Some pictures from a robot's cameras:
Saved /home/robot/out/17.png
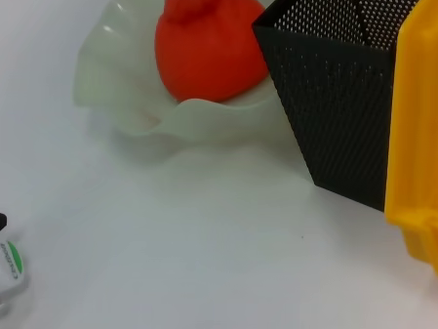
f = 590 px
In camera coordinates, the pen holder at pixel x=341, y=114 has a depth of 26.2 cm.
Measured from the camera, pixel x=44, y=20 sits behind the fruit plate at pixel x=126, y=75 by 19.6 cm.
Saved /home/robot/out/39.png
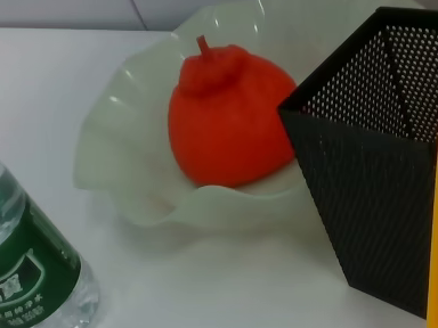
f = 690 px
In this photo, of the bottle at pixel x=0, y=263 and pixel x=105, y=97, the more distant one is pixel x=105, y=97.
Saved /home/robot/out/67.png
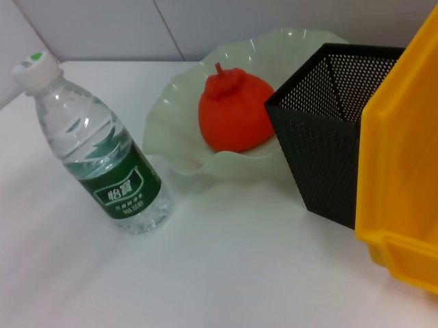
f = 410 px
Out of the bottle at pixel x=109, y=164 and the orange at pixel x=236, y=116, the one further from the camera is the orange.
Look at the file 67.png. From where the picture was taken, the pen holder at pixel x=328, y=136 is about 24.6 cm away.
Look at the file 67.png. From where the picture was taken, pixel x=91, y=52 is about 81.2 cm away.
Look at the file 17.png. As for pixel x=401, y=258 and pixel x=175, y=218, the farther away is pixel x=175, y=218.
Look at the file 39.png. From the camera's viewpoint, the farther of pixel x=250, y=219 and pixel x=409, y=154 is pixel x=250, y=219.
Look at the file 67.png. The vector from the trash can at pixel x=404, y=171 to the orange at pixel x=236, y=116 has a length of 19.4 cm.
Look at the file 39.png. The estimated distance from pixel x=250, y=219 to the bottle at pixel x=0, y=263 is 12.6 cm.
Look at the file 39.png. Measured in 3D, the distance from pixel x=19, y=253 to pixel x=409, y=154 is 19.0 cm.
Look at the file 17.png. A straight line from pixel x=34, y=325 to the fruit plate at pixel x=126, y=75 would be 18.9 cm long.
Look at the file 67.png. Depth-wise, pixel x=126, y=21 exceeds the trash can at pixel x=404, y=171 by 44.5 cm.
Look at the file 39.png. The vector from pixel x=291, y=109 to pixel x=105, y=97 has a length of 21.6 cm.
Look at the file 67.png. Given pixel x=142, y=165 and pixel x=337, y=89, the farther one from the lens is pixel x=142, y=165.
